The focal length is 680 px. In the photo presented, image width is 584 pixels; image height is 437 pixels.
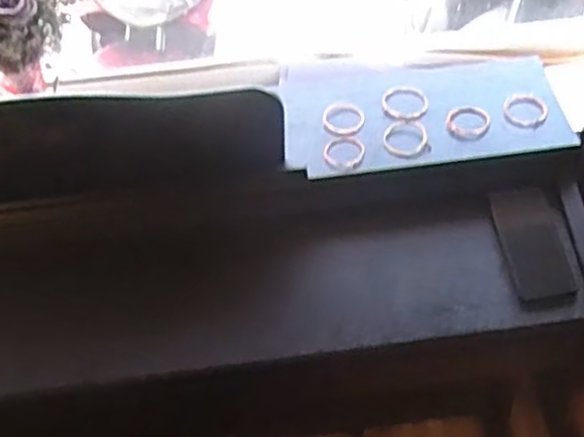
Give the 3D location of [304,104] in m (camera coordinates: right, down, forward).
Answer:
(0.019, -0.171, 1.025)

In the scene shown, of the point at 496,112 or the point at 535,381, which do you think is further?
the point at 535,381

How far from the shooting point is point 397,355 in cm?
162.6

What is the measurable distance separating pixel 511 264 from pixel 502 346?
2.498ft

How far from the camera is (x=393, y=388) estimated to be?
5.315 feet

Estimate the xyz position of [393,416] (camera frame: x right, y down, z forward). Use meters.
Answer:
(0.243, 0.472, 1.612)

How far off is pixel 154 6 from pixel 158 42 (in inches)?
9.90

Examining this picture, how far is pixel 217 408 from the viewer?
1618 millimetres

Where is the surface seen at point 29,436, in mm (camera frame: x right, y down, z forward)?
(-595, 498, 1619)

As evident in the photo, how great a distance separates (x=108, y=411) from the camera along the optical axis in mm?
1629

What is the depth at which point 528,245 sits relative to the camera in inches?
34.92

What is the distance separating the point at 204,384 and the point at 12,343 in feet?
1.97

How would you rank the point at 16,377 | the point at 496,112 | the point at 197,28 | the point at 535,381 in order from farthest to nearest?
the point at 197,28
the point at 535,381
the point at 16,377
the point at 496,112

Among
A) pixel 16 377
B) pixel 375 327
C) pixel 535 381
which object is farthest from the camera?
pixel 535 381

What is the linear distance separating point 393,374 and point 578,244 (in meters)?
0.84

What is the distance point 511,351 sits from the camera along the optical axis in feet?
5.10

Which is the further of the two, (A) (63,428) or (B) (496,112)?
(A) (63,428)

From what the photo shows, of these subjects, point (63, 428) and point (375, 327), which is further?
point (63, 428)

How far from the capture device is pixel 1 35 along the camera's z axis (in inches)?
40.31

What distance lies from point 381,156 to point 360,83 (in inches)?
6.75

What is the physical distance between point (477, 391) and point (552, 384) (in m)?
0.17

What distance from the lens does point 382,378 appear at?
64.04 inches

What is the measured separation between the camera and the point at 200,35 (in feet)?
8.38
